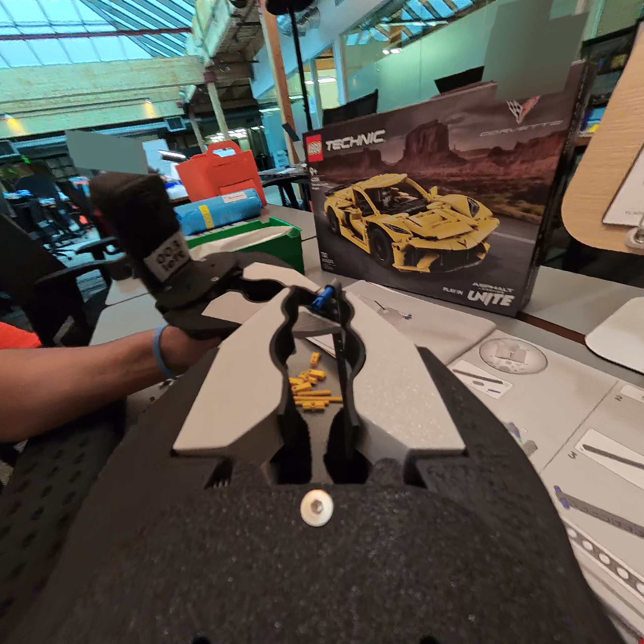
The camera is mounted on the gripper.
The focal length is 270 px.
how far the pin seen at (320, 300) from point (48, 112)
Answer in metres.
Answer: I get 7.433 metres.
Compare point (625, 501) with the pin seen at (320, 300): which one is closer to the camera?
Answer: Going with the pin seen at (320, 300).
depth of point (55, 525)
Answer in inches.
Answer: About 8.6 inches from the camera.
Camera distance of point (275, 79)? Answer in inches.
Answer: Depth: 170.2 inches.
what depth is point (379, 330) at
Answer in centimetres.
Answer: Somewhere near 10.3 centimetres.
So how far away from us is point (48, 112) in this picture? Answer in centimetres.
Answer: Close to 464.9 centimetres.
